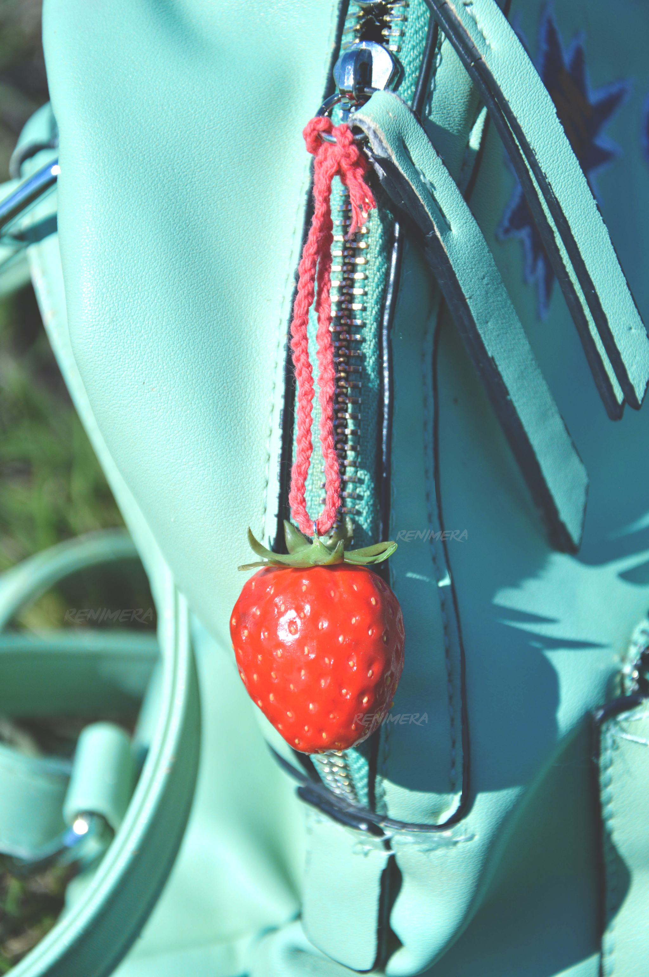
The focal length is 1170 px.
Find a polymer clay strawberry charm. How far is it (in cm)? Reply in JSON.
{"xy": [318, 581], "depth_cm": 20.3}
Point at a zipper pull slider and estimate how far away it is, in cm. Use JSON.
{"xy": [364, 73], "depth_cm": 21.7}
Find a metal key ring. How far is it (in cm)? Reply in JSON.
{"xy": [330, 108], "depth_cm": 21.8}
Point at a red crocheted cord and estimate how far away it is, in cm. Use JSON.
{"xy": [321, 291], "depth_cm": 21.5}
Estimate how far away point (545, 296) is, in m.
0.251
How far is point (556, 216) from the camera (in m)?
0.219
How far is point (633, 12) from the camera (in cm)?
27.3
